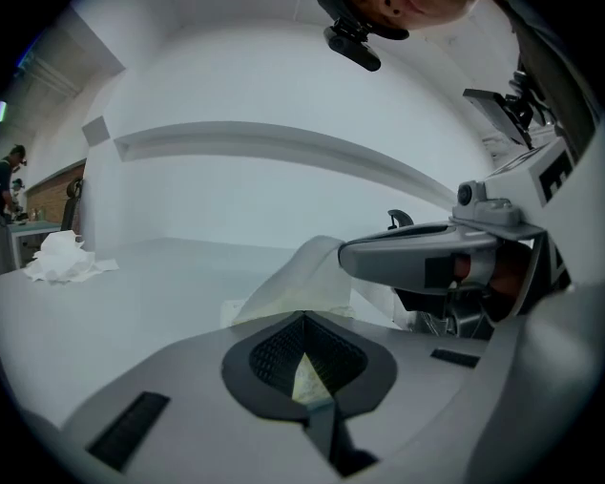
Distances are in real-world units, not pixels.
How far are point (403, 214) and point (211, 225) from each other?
114.2cm

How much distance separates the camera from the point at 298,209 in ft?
3.087

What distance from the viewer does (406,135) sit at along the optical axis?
0.864 m

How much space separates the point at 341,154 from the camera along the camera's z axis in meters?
0.937

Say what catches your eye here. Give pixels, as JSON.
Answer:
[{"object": "white tissue", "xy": [283, 284]}]

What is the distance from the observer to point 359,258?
9.8 cm

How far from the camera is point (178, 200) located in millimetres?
785

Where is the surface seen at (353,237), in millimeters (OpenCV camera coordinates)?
(379, -36, 1034)

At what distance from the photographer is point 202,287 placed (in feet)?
1.207

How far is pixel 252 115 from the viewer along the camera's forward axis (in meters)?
0.663

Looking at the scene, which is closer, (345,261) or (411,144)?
(345,261)

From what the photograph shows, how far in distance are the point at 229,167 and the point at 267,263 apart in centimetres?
71.0

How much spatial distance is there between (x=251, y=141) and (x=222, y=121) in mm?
227

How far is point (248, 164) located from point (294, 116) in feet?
1.364

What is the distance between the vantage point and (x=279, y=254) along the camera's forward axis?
765 millimetres

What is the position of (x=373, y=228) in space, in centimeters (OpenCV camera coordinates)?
(55.7, -10.5, 105.8)

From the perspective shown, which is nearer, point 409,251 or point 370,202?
point 409,251

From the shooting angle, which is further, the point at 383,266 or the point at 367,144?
the point at 367,144
